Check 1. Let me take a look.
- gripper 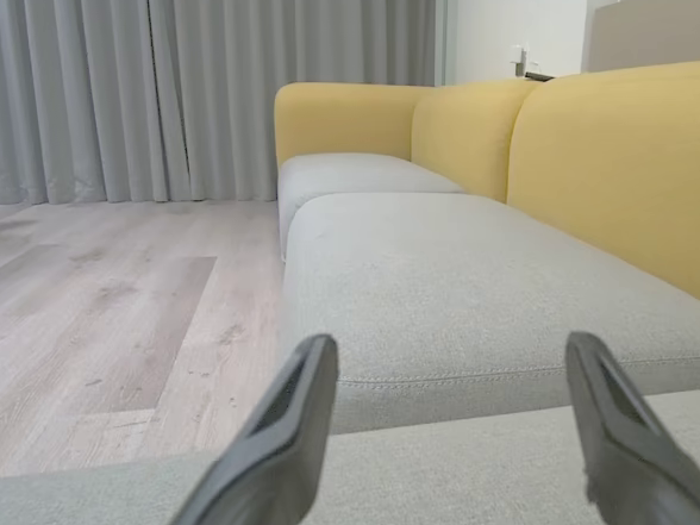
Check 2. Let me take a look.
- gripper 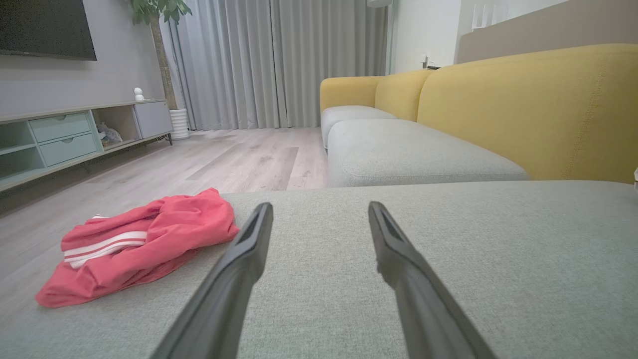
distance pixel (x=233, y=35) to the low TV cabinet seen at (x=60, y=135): 2.53 m
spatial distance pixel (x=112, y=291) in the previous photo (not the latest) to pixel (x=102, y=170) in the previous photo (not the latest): 1.79 m
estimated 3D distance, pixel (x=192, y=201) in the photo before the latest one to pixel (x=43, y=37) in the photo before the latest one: 1.08 m
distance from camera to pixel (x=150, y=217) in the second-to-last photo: 3.12 m
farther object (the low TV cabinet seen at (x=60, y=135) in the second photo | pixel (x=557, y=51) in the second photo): the low TV cabinet seen at (x=60, y=135) in the second photo
